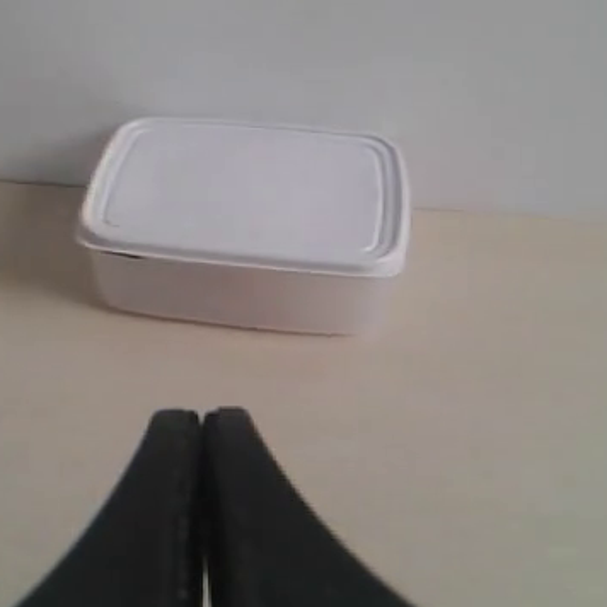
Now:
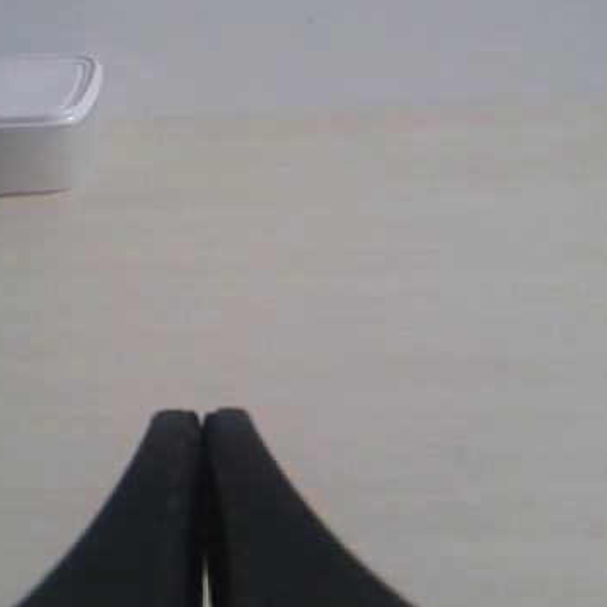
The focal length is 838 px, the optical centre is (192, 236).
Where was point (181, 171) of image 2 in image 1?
[503, 318]
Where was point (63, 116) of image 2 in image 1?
[381, 268]
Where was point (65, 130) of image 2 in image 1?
[378, 281]
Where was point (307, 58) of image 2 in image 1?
out of view
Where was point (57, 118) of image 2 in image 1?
[372, 269]
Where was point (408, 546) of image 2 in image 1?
out of view
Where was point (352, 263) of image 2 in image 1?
out of view
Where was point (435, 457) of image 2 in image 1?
out of view
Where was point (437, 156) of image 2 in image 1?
out of view
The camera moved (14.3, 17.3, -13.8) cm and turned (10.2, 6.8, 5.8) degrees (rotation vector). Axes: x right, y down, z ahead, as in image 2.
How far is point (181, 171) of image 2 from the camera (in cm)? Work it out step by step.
Same point in image 1: (503, 318)
Lens distortion: small
Corrected for the turn = (503, 318) rotated by (-10.2, -6.8, -5.8) degrees = (416, 440)
Disparity in y = 440 - 171 = 269 px
Pixels from centre = 440 - 236 = 204 px
Depth = (focal length * move down - pixels from centre * move ahead) / disparity = (838 * 17.3 - 204 * (-13.8)) / 269 = (14497.4 - (-2815.2)) / 269 = 17312.6 / 269 = 64.4 cm
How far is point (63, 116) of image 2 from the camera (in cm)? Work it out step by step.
Same point in image 1: (381, 268)
Lens distortion: small
Corrected for the turn = (381, 268) rotated by (-10.2, -6.8, -5.8) degrees = (291, 403)
Disparity in y = 403 - 116 = 287 px
Pixels from centre = 403 - 236 = 167 px
Depth = (focal length * move down - pixels from centre * move ahead) / disparity = (838 * 17.3 - 167 * (-13.8)) / 287 = (14497.4 - (-2304.6)) / 287 = 16802 / 287 = 58.5 cm
